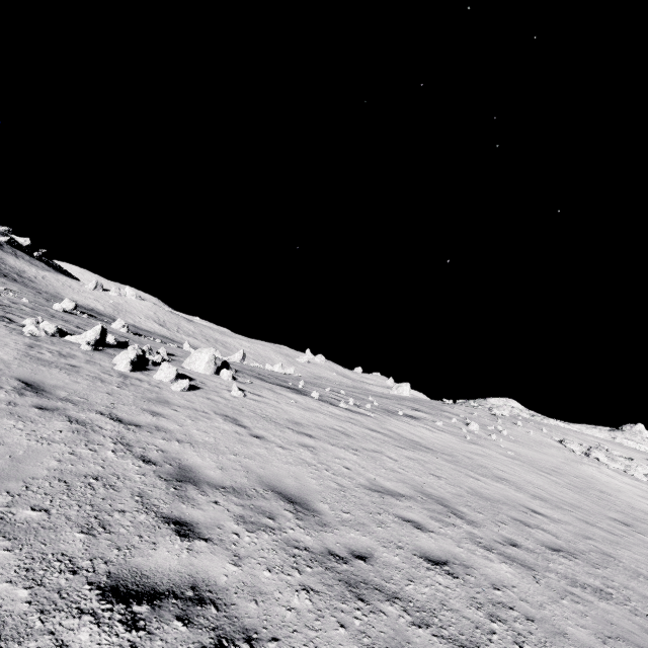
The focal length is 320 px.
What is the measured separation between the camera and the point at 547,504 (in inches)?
420

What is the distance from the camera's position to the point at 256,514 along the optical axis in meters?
4.52

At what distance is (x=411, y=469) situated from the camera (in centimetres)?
945

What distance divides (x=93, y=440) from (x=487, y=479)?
1170 centimetres

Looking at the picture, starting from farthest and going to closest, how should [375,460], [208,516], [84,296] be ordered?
[84,296]
[375,460]
[208,516]

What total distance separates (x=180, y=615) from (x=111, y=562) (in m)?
0.84

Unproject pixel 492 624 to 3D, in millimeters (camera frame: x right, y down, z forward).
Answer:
(2007, 3574, 3857)

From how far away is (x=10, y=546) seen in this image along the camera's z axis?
278cm

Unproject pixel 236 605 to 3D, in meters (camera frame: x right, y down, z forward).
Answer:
(-0.79, 2.54, 2.92)

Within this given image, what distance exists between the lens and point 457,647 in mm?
3305

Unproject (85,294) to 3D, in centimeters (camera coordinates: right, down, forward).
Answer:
(-5046, -632, 6856)

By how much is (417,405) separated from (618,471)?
1305 cm

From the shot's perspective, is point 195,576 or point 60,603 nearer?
point 60,603

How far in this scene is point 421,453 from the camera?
11.8 meters

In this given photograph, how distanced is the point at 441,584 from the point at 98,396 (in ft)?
24.5

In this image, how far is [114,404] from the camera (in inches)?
277

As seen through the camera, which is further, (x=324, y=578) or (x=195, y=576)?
(x=324, y=578)

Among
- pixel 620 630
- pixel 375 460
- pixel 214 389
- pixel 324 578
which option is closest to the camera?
pixel 324 578

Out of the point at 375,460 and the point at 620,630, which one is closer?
the point at 620,630

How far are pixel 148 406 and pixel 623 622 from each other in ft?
31.1

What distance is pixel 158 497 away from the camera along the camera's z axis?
13.7 feet

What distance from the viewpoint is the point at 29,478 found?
12.3 ft

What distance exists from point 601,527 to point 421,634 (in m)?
11.0
